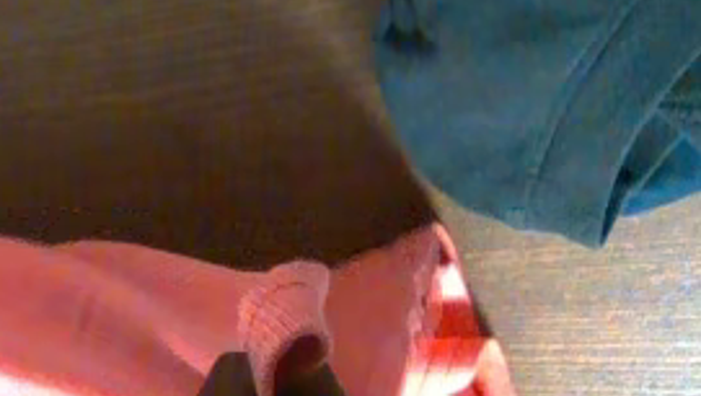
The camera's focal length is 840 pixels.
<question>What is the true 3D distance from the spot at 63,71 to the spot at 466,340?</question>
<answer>About 189 millimetres.</answer>
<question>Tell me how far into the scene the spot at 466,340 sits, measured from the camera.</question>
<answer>About 311 millimetres.</answer>
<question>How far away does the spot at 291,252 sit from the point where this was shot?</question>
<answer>About 324 millimetres.</answer>
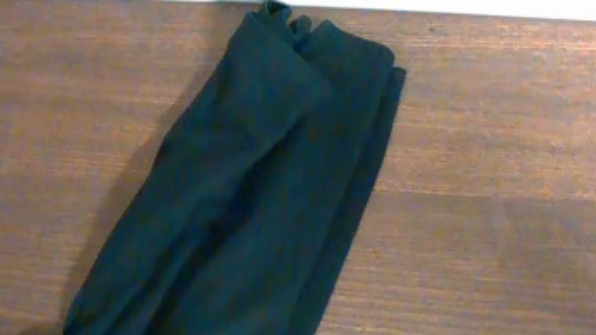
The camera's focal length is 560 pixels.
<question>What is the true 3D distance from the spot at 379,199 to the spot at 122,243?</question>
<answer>About 183 millimetres.</answer>
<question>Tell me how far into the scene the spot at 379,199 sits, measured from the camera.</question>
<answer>About 405 millimetres.</answer>
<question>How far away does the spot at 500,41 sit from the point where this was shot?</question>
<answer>About 439 millimetres.</answer>
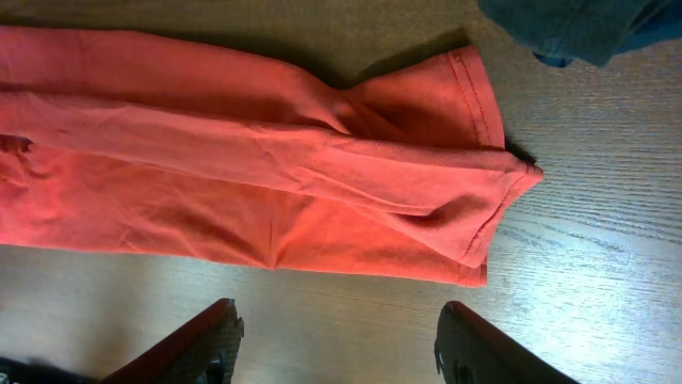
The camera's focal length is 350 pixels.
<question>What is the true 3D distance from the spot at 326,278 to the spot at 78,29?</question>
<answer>About 282 millimetres.</answer>
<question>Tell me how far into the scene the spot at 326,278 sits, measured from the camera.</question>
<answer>About 305 millimetres.</answer>
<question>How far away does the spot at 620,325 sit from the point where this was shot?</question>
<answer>About 243 millimetres.</answer>
